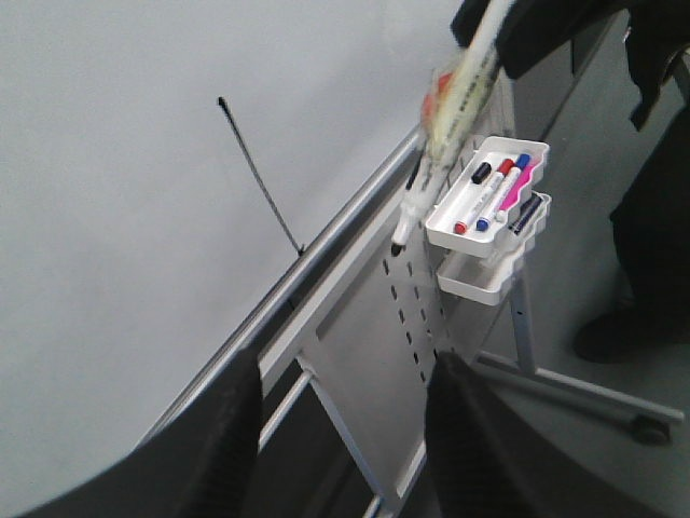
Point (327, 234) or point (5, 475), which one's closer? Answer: point (5, 475)
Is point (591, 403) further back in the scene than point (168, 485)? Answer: yes
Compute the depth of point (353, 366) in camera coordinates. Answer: around 0.566 m
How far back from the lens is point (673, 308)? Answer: around 1.092 m
